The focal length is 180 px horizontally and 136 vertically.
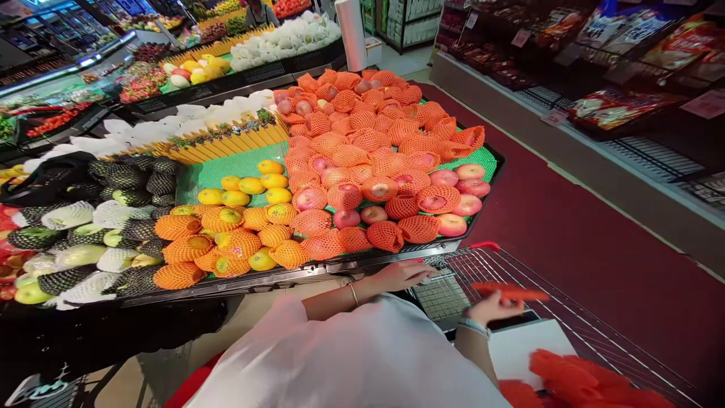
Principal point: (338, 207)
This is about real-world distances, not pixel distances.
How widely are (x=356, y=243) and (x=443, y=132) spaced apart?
1.939 feet

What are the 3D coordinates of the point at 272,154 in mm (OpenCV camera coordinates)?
(-277, -294, 753)

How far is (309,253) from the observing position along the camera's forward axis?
18.72 inches

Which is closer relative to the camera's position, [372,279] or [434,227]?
[372,279]

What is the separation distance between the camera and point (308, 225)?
454 mm

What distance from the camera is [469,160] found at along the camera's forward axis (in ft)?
2.045

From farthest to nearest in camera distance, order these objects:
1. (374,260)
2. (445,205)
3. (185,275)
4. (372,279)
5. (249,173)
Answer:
1. (249,173)
2. (374,260)
3. (185,275)
4. (445,205)
5. (372,279)

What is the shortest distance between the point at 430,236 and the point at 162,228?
709 millimetres

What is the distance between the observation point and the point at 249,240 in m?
0.479

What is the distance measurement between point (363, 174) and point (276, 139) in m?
0.434

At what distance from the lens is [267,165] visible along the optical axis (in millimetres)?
605

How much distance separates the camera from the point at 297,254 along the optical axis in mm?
475

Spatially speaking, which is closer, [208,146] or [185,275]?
[185,275]

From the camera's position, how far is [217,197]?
1.972 ft

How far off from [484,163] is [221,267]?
93.2cm

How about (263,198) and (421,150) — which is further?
(263,198)

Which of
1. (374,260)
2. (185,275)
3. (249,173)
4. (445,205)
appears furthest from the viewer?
(249,173)

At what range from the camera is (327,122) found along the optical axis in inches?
26.23

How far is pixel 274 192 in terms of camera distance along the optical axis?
22.98 inches

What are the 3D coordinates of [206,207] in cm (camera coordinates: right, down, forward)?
(-43.6, 0.2, 59.1)

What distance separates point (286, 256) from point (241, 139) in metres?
0.618

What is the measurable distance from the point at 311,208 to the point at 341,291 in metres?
0.278

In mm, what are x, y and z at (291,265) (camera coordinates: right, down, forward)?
(-126, 208, 479)
